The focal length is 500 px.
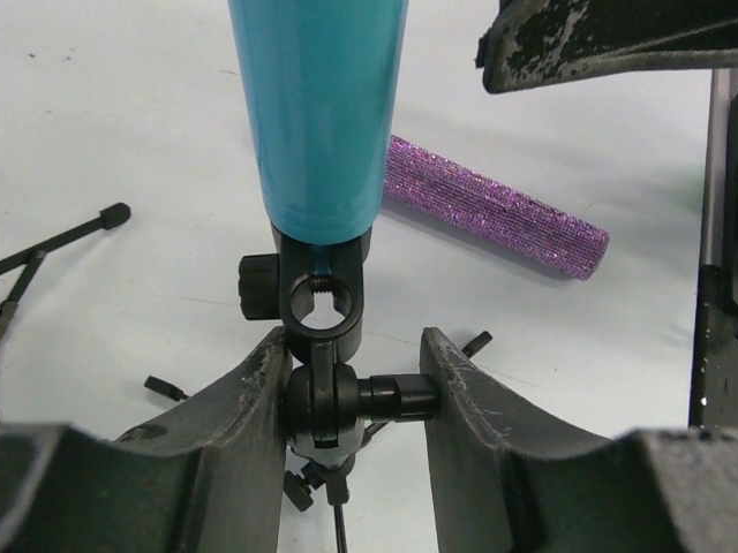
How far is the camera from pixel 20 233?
361 millimetres

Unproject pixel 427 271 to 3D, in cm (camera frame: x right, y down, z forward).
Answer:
(4.1, -0.4, 34.7)

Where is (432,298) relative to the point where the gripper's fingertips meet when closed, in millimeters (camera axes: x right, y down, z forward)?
(45, -4, 190)

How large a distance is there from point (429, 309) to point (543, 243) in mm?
86

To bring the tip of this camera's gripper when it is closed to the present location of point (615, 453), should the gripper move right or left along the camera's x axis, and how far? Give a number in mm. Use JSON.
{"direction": "right", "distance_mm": 22}

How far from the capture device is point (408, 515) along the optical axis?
0.933 ft

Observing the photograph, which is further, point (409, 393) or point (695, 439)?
point (409, 393)

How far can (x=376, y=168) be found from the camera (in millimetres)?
113

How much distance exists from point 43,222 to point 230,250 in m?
0.144

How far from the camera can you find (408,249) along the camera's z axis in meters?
0.354

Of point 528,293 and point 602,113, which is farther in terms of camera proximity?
point 602,113

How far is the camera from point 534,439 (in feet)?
0.223

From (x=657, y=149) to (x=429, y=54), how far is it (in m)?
0.203

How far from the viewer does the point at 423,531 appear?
0.922ft

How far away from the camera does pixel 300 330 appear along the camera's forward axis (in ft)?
0.394

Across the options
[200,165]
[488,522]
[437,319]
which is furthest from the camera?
[200,165]

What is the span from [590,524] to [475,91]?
1.365ft

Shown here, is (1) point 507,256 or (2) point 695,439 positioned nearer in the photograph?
(2) point 695,439

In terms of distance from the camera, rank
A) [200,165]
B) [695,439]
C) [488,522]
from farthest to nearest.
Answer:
1. [200,165]
2. [488,522]
3. [695,439]

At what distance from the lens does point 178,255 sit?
1.157ft

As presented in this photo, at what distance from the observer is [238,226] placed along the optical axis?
0.362m

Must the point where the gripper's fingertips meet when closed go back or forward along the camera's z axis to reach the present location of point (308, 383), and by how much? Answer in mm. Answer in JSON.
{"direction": "back", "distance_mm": 32}

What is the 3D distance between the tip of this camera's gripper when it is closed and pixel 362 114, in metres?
0.073

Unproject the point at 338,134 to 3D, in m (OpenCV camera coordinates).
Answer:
(-0.006, -0.029, 0.100)

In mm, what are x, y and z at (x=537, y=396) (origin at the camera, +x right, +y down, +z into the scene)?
(106, 76, 312)

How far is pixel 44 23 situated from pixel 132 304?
30.6 centimetres

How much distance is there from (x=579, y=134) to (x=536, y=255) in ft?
0.435
